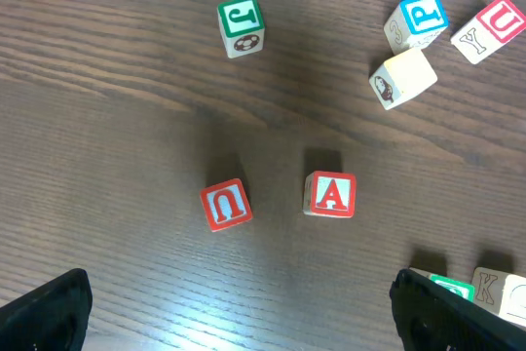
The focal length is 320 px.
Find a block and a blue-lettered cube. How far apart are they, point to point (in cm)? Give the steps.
Block: at (241, 20), depth ≈ 23.7 cm
Blue-lettered cube: at (416, 23), depth ≈ 23.3 cm
Offset across the image ≈ 13.1 cm
Depth offset = 23.7 − 23.3 = 0.4 cm
Straight-line distance = √(offset across the image² + depth offset²) = √(13.1² + 0.4²) = 13.1 cm
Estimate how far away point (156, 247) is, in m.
0.245
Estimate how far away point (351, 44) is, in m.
0.265
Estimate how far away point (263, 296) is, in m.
0.238
